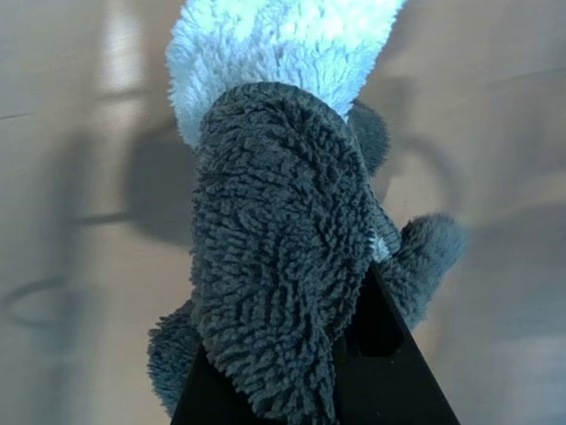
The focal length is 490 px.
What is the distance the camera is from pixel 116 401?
36.6 centimetres

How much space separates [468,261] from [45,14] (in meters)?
0.295

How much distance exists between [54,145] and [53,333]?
0.140 meters

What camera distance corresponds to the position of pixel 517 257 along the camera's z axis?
0.339 meters

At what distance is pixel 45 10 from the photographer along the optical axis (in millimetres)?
251

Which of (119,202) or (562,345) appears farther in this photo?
(562,345)

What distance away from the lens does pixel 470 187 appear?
315 mm

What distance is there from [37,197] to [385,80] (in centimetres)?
21.7

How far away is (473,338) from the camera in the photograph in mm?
366

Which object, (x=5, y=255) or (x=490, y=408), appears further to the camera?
(x=490, y=408)

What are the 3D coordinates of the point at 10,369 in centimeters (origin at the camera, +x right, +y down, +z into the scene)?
(-20.0, 11.5, 34.5)

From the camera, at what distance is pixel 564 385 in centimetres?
39.3

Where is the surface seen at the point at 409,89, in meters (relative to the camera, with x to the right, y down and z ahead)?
(0.071, -0.069, 0.285)

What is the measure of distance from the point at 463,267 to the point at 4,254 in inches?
11.91

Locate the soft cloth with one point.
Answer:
(285, 254)

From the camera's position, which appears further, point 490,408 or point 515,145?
point 490,408

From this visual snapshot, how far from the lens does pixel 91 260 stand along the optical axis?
1.031 ft

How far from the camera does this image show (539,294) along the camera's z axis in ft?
1.160
